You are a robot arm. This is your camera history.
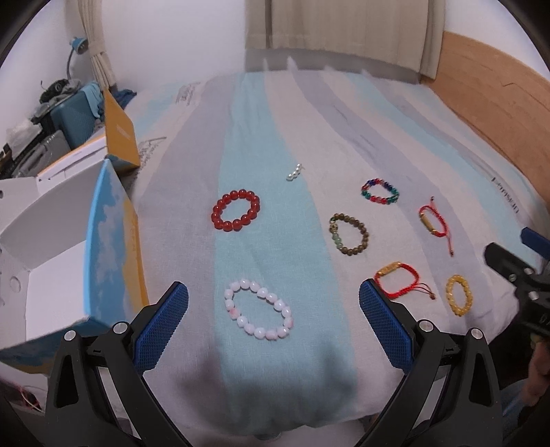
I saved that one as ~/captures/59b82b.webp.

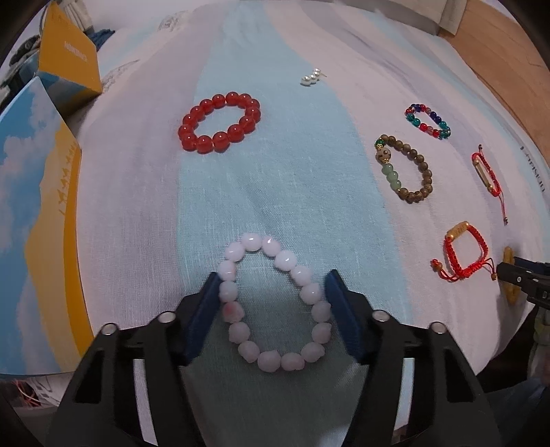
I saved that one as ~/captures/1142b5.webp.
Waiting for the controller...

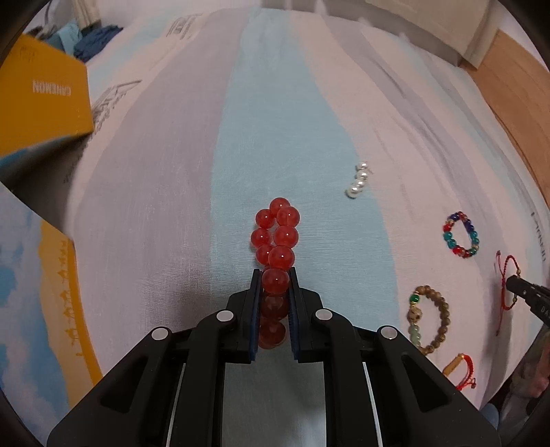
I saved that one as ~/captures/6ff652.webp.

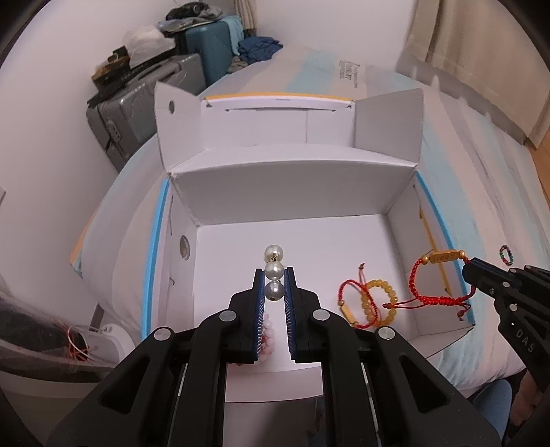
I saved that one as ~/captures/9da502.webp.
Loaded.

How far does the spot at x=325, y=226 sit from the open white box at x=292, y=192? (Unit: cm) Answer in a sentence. The distance separating the open white box at x=292, y=192 and the spot at x=325, y=226 is roughly 8.7 centimetres.
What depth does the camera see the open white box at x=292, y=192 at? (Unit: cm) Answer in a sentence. The camera is separated from the open white box at x=292, y=192 by 27.8 centimetres.
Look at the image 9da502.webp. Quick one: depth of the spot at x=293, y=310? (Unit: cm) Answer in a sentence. Seen from the camera, the spot at x=293, y=310 lies at a depth of 8.2 centimetres.
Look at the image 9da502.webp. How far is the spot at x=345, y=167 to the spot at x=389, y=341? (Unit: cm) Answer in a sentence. Taking depth into account, the spot at x=345, y=167 and the spot at x=389, y=341 are 22.4 centimetres apart.
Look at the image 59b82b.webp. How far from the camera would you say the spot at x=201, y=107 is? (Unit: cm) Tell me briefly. The spot at x=201, y=107 sits 67.4 centimetres from the camera.
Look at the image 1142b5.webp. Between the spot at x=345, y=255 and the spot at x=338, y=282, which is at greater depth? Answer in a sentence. Out of the spot at x=345, y=255 and the spot at x=338, y=282, the one further from the camera is the spot at x=345, y=255.
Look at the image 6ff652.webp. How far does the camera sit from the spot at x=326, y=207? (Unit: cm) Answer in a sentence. Measured from the camera, the spot at x=326, y=207 is 17.3 centimetres away.
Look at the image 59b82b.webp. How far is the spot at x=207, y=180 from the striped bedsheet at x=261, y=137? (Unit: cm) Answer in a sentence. From the spot at x=207, y=180 to the striped bedsheet at x=261, y=137 it is 19.2 centimetres.
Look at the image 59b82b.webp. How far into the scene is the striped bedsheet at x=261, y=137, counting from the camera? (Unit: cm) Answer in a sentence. In camera coordinates, the striped bedsheet at x=261, y=137 has a depth of 47.0 centimetres.
